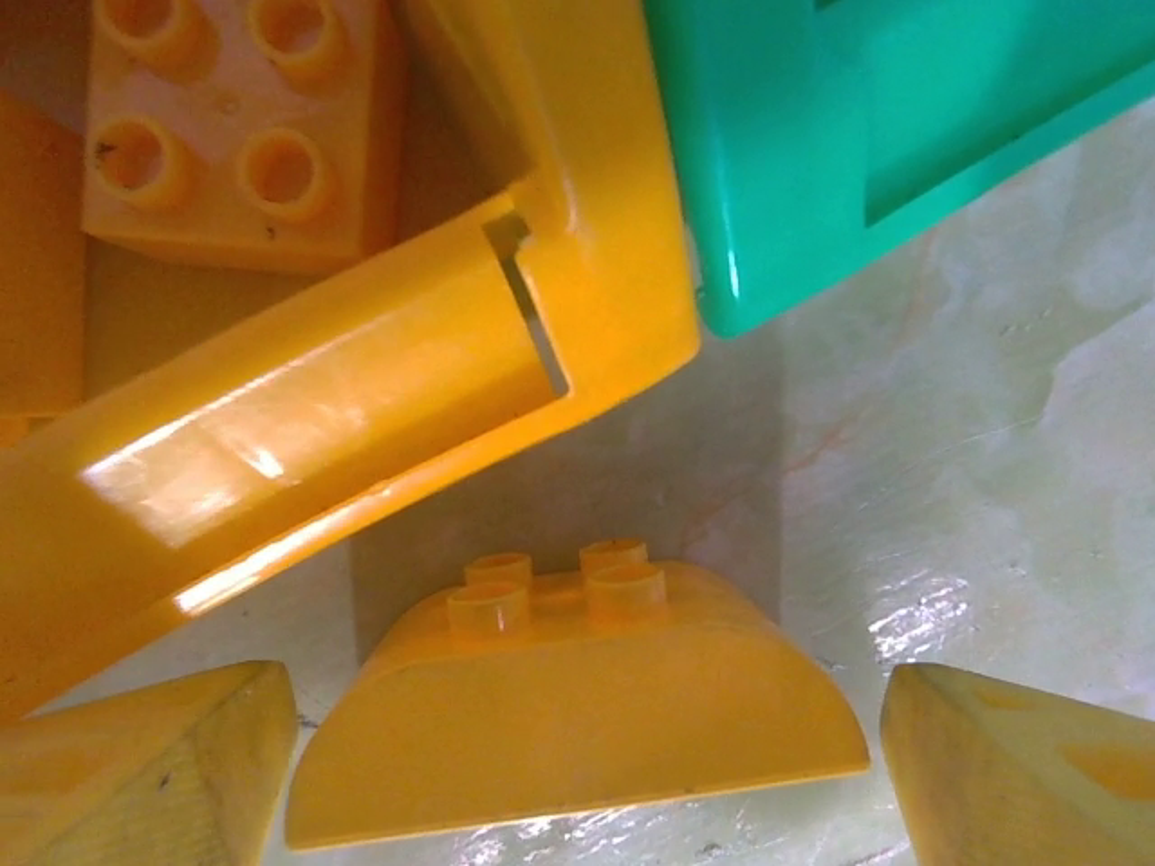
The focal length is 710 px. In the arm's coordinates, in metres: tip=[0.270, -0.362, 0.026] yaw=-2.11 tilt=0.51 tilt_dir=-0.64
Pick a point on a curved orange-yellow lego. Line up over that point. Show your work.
Curved orange-yellow lego: at (578, 713)
Spot straight below the gripper: (585, 654)
Error right in the image ≈ -0.002 m
Error up in the image ≈ -0.001 m
Image right, in the arm's axes = (cos(yaw), sin(yaw)) = (cos(-2.11), sin(-2.11)) = (-0.513, -0.858)
Image up, in the arm's axes = (-sin(yaw), cos(yaw)) = (0.858, -0.513)
Move = error right × image right + error up × image up = -0.002 × (-0.513, -0.858) + (-0.001) × (0.858, -0.513) = (0.000, 0.002) m
New position = tip + move = (0.270, -0.362) + (0.000, 0.002) = (0.270, -0.360) m
Length of the move = √(0.000² + 0.002²) = 0.002 m
Lined up already (within 0.02 m)? 0.002 < 0.02, so yes
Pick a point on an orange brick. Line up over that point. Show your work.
Orange brick: at (235, 128)
Spot straight below the gripper: (585, 654)
Error right in the image ≈ -0.041 m
Error up in the image ≈ 0.063 m
Image right, in the arm's axes = (cos(yaw), sin(yaw)) = (cos(-2.11), sin(-2.11)) = (-0.513, -0.858)
Image up, in the arm's axes = (-sin(yaw), cos(yaw)) = (0.858, -0.513)
Move = error right × image right + error up × image up = -0.041 × (-0.513, -0.858) + 0.063 × (0.858, -0.513) = (0.075, 0.003) m
New position = tip + move = (0.270, -0.362) + (0.075, 0.003) = (0.345, -0.359) m
Length of the move = √(0.075² + 0.003²) = 0.075 m
Lined up already (within 0.02 m)? 0.075 ≥ 0.02, so no
